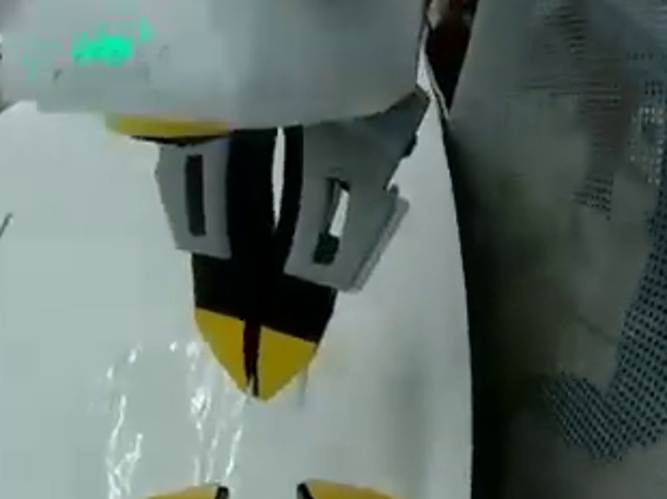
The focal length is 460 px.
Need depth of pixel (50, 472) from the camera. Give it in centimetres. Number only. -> 28.4
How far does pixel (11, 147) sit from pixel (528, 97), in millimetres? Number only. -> 949
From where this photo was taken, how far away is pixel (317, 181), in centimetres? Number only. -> 12.9
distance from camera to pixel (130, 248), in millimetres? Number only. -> 402
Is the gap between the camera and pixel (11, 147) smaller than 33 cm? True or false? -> false
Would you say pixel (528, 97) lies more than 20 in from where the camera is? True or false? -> false
